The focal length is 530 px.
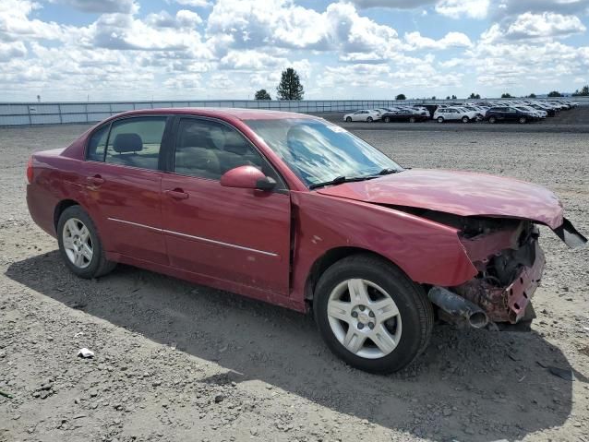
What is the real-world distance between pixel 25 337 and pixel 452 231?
3.31 metres

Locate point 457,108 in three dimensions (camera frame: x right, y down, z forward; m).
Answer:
(13.10, -9.05, 42.43)

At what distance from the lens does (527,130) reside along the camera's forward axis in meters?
28.8

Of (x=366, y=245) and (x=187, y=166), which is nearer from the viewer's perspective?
(x=366, y=245)

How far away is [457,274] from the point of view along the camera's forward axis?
309 centimetres

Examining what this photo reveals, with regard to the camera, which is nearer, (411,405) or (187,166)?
(411,405)

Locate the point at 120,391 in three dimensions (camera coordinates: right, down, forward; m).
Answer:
(-1.11, 1.09, 3.38)

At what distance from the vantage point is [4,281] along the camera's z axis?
5368 mm

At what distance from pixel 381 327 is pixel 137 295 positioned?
258 centimetres

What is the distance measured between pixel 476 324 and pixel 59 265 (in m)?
4.55

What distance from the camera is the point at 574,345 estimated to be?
3.91 m

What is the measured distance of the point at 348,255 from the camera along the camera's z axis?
3.64 metres

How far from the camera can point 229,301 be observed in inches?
190

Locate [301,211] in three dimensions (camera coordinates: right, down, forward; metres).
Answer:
(0.05, -0.06, 3.68)

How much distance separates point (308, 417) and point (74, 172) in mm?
3543

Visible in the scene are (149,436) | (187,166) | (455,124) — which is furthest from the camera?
(455,124)

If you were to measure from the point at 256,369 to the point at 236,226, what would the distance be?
3.45 feet

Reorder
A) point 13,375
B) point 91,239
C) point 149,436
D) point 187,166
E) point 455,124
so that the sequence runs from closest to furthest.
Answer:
point 149,436 < point 13,375 < point 187,166 < point 91,239 < point 455,124

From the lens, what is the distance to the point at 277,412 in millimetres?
3157

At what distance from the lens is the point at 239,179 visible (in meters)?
3.74

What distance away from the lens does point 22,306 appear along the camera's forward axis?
15.5 ft

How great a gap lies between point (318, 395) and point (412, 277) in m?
0.95

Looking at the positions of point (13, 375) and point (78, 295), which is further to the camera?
point (78, 295)
